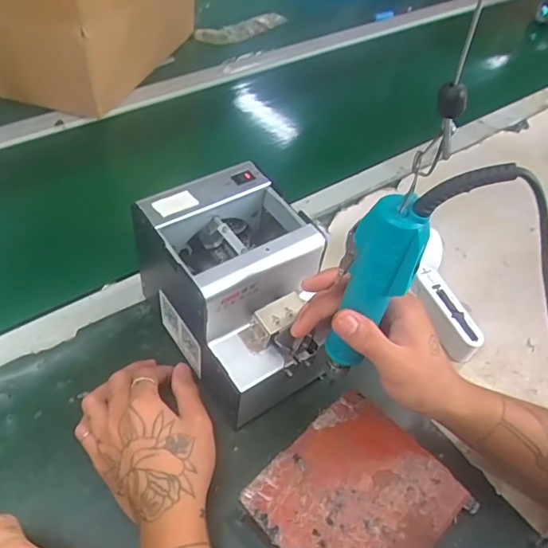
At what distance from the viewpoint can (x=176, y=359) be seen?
1.718 ft

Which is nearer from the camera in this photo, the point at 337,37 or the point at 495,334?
the point at 495,334

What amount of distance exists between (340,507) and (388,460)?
2.35 inches

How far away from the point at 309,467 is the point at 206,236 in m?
0.231

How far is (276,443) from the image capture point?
0.479m

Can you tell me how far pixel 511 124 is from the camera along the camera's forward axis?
855 mm

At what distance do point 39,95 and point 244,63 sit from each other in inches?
15.65

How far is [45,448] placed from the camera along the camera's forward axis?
1.492 feet

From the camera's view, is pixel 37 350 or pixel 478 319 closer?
pixel 37 350

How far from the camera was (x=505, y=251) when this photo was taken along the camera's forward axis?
2.147 feet

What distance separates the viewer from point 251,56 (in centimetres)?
99.4

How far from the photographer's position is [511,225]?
67.5 centimetres

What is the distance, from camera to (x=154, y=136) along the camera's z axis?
862mm

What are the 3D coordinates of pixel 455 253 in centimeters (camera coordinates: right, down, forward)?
(22.9, -2.6, 64.7)

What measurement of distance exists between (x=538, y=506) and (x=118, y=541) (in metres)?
0.364

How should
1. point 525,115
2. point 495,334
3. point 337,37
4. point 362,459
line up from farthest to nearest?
point 337,37
point 525,115
point 495,334
point 362,459

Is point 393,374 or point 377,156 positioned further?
point 377,156

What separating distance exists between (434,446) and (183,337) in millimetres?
258

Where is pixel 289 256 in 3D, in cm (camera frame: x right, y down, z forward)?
(1.3, -1.5, 44.3)

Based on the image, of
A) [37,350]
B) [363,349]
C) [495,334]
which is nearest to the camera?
[363,349]

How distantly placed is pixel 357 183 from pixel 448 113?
461 millimetres

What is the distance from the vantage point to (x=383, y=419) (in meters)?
0.461

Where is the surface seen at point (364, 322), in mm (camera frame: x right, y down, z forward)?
(66, 36, 375)
